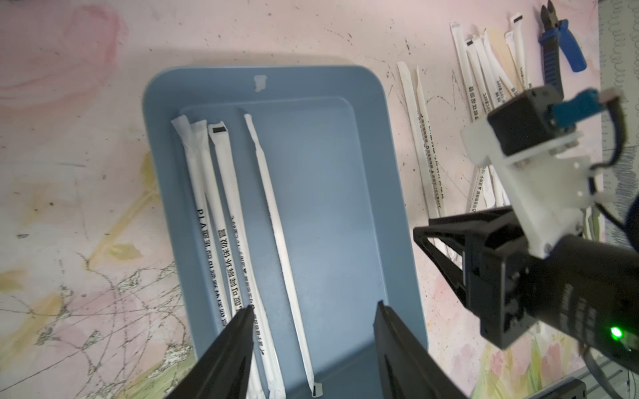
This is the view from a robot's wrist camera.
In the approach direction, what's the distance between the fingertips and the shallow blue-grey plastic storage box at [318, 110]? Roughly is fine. ~0.17 metres
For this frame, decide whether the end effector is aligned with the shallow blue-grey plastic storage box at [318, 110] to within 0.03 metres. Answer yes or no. no
